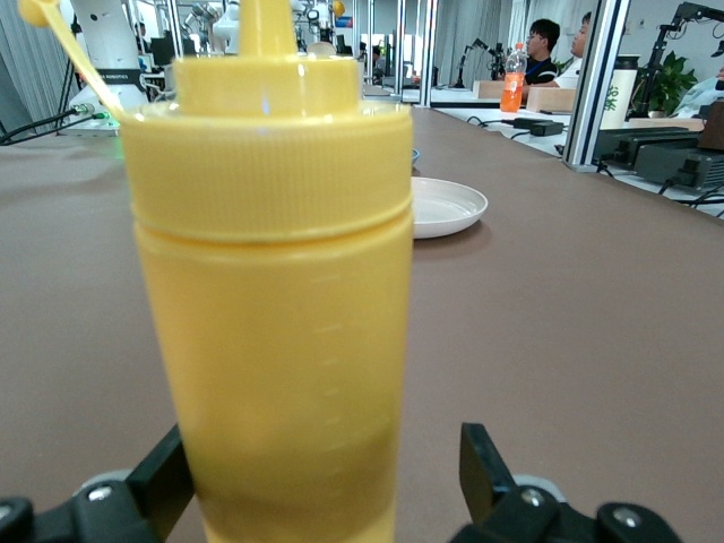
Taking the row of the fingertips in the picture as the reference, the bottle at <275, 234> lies above it.
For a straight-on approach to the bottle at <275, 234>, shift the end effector 1 cm to the left and 8 cm up.
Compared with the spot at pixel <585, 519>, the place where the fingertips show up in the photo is higher.
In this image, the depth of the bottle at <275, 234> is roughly 8 cm.
